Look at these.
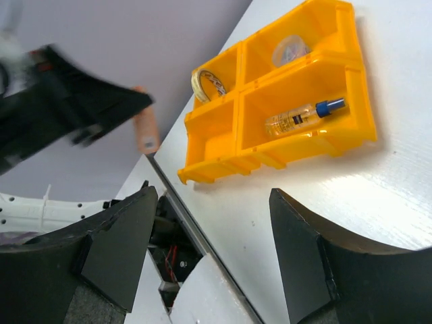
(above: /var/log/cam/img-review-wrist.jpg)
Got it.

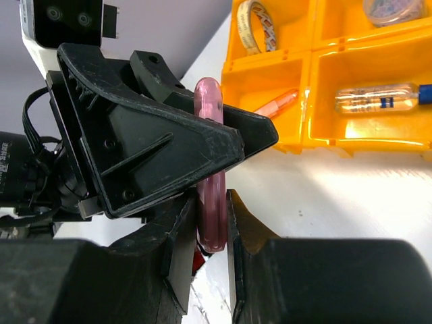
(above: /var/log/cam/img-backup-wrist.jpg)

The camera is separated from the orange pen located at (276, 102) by 41 centimeters.
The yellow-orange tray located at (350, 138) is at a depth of 28 centimeters.
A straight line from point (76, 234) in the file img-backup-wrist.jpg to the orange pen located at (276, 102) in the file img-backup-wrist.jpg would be 68 centimeters long.
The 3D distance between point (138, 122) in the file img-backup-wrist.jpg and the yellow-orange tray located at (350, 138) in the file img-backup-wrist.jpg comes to 23 centimeters.
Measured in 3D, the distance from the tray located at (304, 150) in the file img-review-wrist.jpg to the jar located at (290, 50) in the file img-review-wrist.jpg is 18 centimeters.
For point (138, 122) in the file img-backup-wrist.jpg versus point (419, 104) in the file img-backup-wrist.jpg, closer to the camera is point (138, 122) in the file img-backup-wrist.jpg.
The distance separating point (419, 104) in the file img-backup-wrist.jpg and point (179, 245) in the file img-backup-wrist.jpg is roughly 33 centimeters.
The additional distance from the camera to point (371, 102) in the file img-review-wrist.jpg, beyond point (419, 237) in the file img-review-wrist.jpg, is 9 centimeters.
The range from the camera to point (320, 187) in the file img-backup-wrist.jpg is 36 centimeters.
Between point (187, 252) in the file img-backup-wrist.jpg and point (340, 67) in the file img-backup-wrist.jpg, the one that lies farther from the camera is point (340, 67) in the file img-backup-wrist.jpg.
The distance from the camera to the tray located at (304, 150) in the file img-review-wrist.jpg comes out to 37 centimeters.
